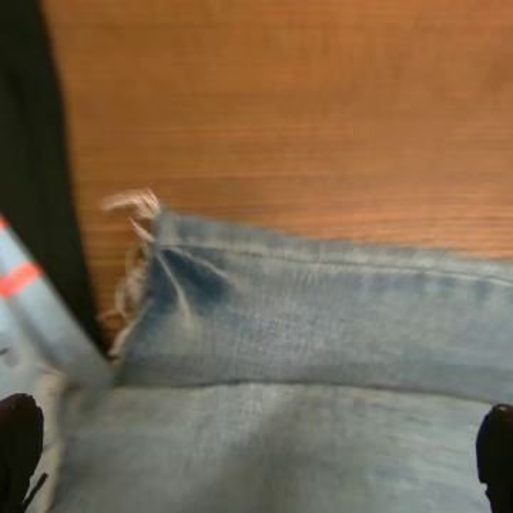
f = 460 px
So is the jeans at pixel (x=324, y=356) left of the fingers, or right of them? right
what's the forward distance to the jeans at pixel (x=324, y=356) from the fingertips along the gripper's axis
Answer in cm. 9.0
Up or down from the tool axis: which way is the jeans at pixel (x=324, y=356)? down
